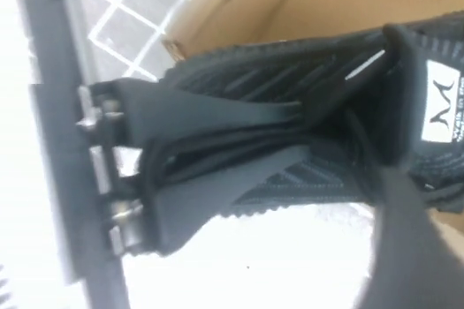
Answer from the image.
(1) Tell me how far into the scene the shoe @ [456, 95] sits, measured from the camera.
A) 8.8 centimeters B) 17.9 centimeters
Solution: B) 17.9 centimeters
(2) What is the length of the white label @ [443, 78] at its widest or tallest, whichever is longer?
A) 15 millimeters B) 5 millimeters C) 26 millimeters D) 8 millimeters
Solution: C) 26 millimeters
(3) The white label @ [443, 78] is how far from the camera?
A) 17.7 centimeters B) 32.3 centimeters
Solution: A) 17.7 centimeters
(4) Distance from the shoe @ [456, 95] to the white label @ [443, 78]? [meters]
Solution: 0.008 meters.
